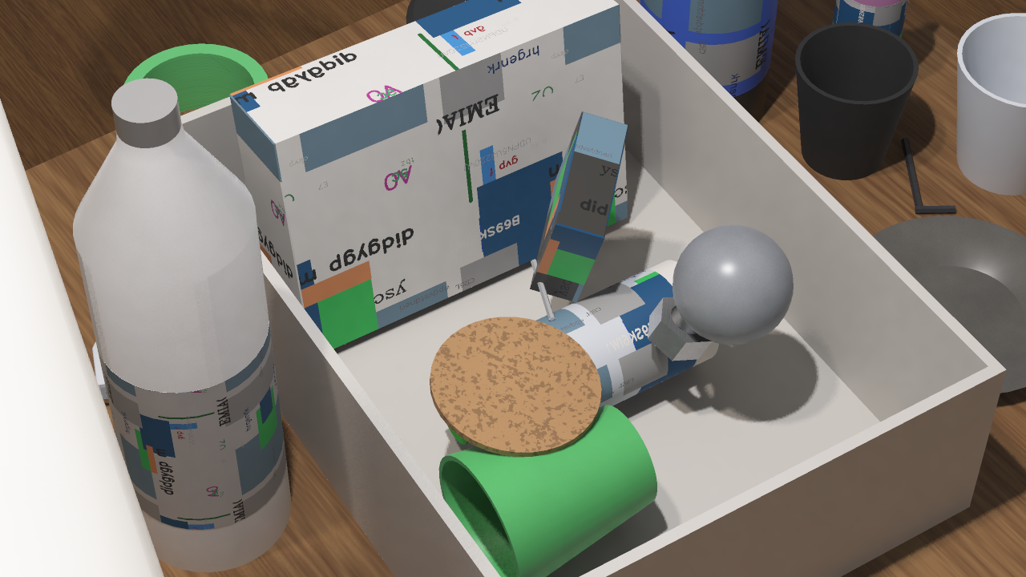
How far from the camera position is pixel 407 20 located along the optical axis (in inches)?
57.83

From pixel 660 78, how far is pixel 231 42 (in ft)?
4.057

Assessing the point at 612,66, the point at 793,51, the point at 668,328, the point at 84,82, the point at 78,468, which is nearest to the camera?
the point at 78,468

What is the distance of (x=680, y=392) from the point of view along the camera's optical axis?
4.139 ft

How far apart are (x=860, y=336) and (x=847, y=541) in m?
0.133

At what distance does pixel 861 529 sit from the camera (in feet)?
3.779

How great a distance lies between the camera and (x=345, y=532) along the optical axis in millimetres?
1196

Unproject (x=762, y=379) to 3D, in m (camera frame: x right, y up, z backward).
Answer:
(0.148, -0.054, -1.268)

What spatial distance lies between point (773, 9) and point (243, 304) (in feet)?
1.519

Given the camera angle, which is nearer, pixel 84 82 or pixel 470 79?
pixel 470 79

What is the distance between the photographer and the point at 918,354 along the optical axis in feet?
3.870

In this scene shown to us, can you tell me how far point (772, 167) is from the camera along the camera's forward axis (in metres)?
1.240

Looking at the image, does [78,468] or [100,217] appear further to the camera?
[100,217]

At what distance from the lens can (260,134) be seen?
117.7 centimetres

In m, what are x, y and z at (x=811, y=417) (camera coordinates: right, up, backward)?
(0.174, -0.075, -1.249)

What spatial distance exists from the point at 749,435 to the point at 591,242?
0.506 feet

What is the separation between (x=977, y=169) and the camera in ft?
4.494

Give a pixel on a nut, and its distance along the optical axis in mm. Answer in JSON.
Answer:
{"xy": [672, 335], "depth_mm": 1191}
